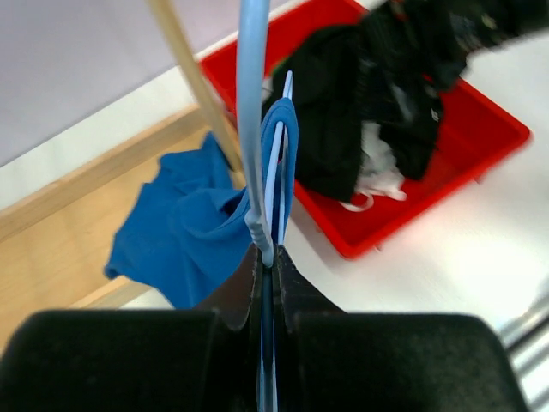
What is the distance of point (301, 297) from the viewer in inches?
3.38

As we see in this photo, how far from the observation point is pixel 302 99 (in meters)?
0.421

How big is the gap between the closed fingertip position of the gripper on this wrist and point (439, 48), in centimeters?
24.2

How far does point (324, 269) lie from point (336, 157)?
0.506 ft

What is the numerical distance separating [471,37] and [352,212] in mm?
267

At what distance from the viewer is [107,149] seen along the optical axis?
62.7cm

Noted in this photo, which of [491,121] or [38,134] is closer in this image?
[491,121]

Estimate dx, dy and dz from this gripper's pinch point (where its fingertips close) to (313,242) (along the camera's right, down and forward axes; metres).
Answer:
(0.056, 0.029, 0.332)

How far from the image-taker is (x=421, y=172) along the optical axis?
18.75 inches

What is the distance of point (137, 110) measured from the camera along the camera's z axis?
2.164 ft

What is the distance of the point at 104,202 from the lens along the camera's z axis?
0.568 m

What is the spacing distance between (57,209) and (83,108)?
22.0 cm

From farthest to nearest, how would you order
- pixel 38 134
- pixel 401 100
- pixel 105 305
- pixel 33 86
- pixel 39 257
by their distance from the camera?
pixel 38 134, pixel 33 86, pixel 39 257, pixel 105 305, pixel 401 100

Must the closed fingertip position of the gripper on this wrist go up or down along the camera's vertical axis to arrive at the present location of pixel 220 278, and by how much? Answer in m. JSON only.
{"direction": "down", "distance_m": 0.075}

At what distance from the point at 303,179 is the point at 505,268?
283 mm

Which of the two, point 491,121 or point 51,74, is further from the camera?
point 51,74

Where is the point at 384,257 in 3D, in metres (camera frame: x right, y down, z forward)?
(0.148, 0.065, 0.455)

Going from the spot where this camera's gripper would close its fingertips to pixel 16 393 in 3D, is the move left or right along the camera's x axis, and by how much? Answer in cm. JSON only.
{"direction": "left", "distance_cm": 2.1}

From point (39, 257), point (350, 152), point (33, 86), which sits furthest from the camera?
point (33, 86)

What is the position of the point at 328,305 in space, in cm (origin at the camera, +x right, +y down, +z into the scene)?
(1.3, 2.4, 8.2)

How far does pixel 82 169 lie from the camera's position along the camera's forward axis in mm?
548

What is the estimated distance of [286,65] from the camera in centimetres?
45.9

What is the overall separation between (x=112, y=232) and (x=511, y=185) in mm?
607

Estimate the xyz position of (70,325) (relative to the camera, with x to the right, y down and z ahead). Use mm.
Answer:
(-20, 11, 33)

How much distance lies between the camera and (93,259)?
52.3 centimetres

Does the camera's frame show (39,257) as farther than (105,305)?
Yes

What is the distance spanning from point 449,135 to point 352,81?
191 millimetres
